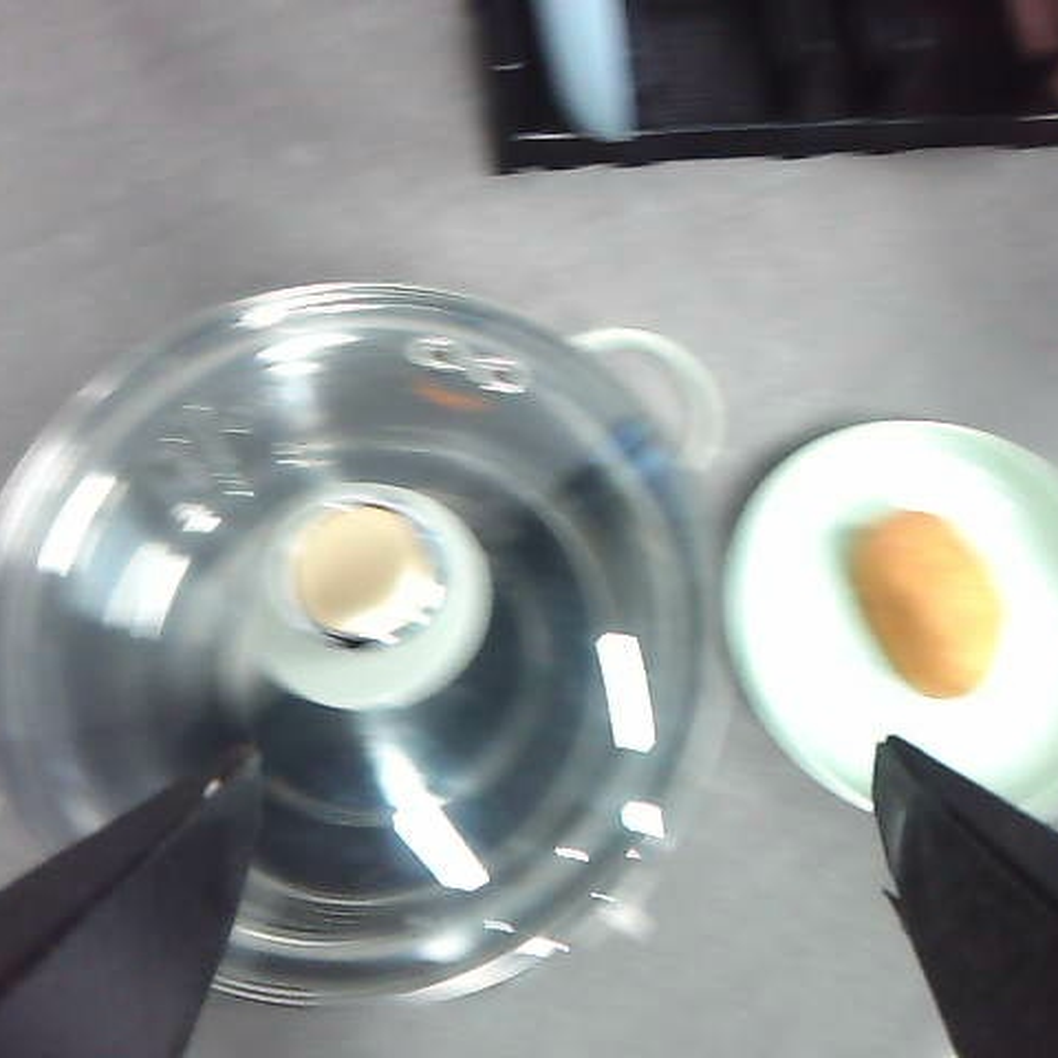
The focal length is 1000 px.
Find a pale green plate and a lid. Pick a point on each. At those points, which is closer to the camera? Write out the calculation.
Pale green plate: pixel (1045, 728), depth ~ 50.4 cm
Lid: pixel (364, 530), depth ~ 28.7 cm
Compare the depths: 28.7 < 50.4
Answer: lid
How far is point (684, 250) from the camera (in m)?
0.565
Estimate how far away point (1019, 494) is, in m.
0.543
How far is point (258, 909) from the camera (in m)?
0.353
